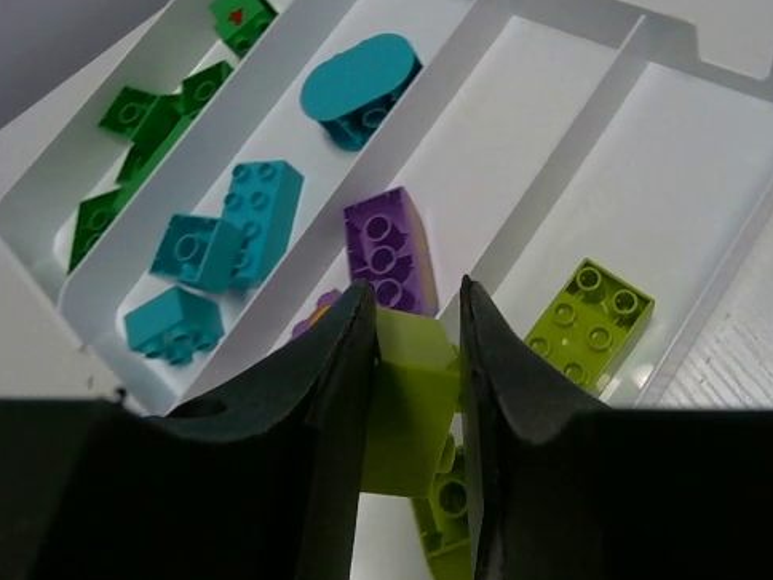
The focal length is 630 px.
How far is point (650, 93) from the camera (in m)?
0.284
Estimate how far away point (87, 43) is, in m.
0.493
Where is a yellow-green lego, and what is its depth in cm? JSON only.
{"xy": [440, 513], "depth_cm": 22.3}
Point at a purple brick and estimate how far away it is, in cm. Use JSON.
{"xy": [387, 245], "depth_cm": 28.0}
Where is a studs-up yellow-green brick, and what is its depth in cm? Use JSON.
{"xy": [585, 333], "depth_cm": 23.1}
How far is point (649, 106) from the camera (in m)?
0.282
